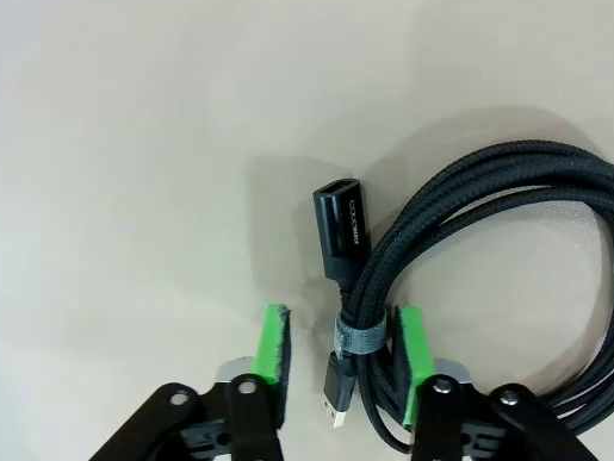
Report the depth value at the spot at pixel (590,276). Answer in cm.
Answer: Roughly 14.2 cm.
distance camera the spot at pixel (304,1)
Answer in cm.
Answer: It's about 12.1 cm away.
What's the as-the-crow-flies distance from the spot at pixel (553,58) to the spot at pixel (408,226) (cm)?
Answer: It's about 7.4 cm.
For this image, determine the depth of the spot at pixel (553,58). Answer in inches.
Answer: The spot at pixel (553,58) sits about 4.5 in away.
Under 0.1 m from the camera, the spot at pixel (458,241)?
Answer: no
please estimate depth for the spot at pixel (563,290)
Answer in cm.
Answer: Looks like 14.5 cm.
